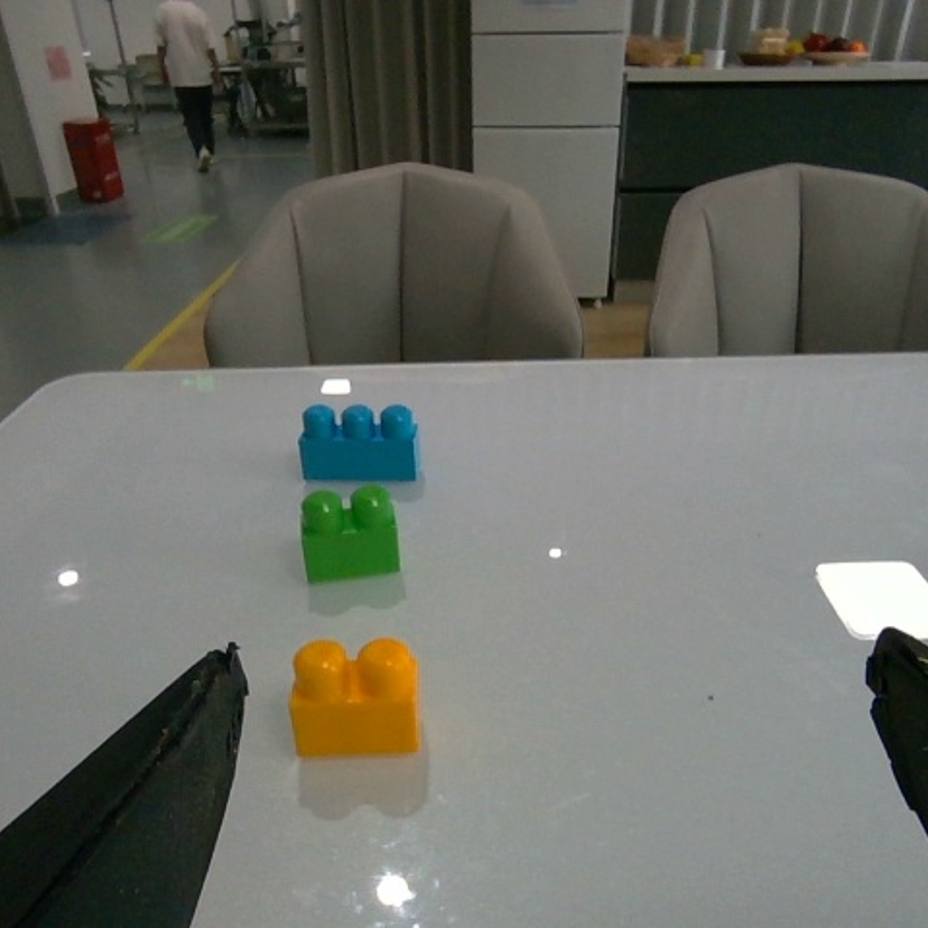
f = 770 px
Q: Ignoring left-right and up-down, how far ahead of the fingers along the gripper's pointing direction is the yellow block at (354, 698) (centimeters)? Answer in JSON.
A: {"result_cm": 19.6}
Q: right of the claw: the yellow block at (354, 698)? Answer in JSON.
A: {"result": false}
